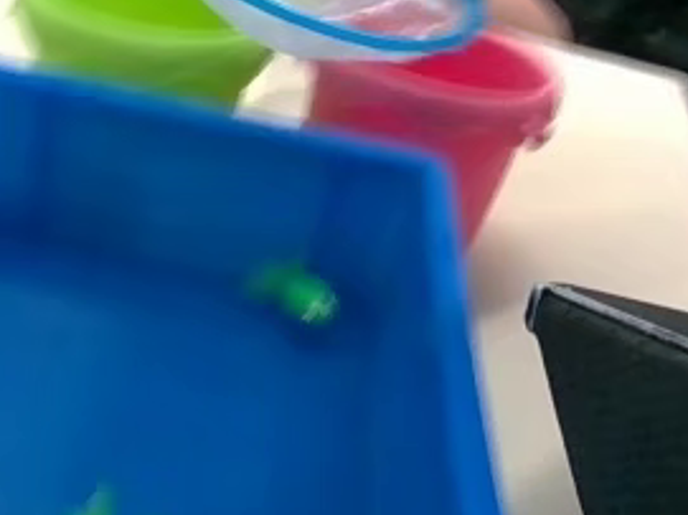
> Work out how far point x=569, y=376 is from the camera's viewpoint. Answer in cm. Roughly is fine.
around 10 cm
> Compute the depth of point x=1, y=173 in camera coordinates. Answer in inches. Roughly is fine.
around 15 in
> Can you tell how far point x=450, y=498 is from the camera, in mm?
around 232 mm
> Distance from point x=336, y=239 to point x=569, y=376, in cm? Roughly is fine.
around 28 cm
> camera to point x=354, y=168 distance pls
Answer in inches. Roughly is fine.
around 14 in
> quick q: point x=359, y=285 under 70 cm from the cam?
yes
